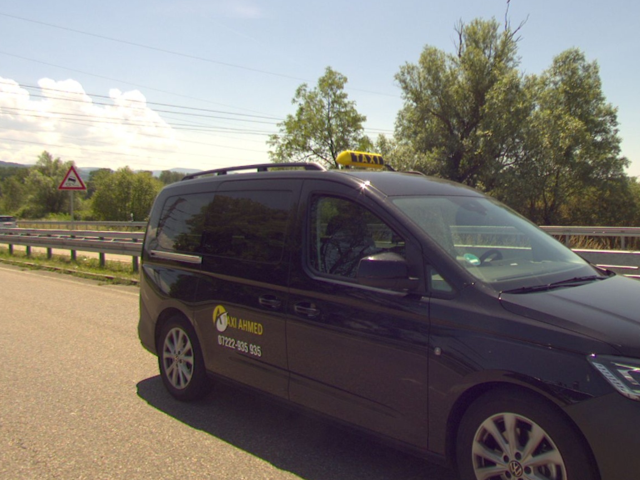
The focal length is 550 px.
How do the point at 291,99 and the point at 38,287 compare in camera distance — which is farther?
the point at 291,99

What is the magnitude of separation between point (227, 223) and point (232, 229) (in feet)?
0.56

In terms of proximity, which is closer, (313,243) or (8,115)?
(313,243)

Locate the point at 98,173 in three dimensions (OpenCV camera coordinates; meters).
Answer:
(-25.94, -7.76, 68.48)

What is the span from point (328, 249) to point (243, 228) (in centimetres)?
106

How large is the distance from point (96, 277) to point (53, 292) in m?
2.02

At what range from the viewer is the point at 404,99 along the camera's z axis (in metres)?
34.2

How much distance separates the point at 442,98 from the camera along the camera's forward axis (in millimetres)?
32489

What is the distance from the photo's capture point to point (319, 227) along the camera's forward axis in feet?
18.7

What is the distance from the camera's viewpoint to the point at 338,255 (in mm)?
5228

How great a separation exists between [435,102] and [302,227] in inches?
1123

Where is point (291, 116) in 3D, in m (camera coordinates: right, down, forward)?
(-2.05, -8.58, 39.73)

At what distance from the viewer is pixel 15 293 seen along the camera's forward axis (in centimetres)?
1144

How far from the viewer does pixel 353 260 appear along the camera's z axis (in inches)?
205

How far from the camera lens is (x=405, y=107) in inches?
1510

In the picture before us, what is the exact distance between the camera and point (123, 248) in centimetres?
542

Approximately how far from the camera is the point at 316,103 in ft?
144

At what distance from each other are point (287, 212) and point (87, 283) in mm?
9062

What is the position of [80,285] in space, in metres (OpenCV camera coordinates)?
(-5.12, 0.93, 12.70)

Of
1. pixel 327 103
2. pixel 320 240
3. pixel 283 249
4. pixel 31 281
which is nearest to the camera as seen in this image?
pixel 320 240

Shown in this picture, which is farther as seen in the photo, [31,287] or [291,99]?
[291,99]

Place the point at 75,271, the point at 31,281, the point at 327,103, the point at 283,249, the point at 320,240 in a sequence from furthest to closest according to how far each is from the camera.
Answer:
the point at 327,103
the point at 75,271
the point at 31,281
the point at 283,249
the point at 320,240

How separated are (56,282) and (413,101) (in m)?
27.8
